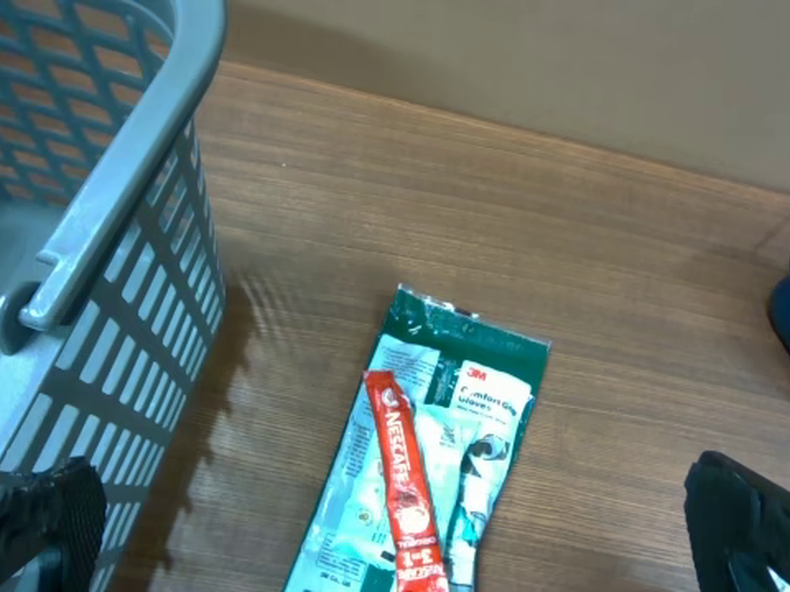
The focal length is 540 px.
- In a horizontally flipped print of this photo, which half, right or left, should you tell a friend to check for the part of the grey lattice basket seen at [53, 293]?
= right
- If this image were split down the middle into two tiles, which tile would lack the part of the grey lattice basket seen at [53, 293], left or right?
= right
